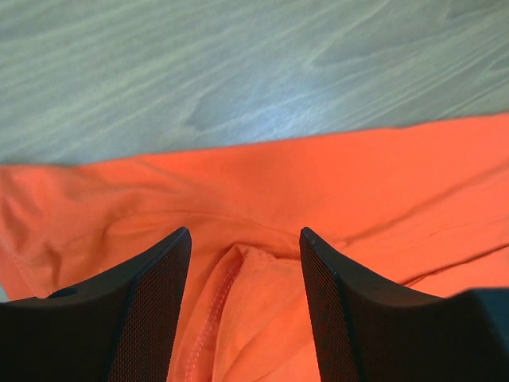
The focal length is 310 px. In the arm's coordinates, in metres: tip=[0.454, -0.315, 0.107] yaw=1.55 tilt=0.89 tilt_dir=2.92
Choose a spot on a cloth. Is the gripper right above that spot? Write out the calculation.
Cloth: pixel (410, 202)
Spot straight below the gripper: (221, 219)
Error right in the picture ≈ 0.161 m
Error up in the picture ≈ 0.010 m
Picture right, in the arm's axes = (cos(yaw), sin(yaw)) = (cos(1.55), sin(1.55)) = (0.021, 1.000)
Picture up, in the arm's axes = (-sin(yaw), cos(yaw)) = (-1.000, 0.021)
Move = error right × picture right + error up × picture up = 0.161 × (0.021, 1.000) + 0.010 × (-1.000, 0.021) = (-0.007, 0.161) m
Goal = tip + move = (0.454, -0.315) + (-0.007, 0.161) = (0.447, -0.154) m
Length of the move = √((-0.007)² + 0.161²) = 0.161 m
Lined up (within 0.02 m)? 0.161 ≥ 0.02, so no
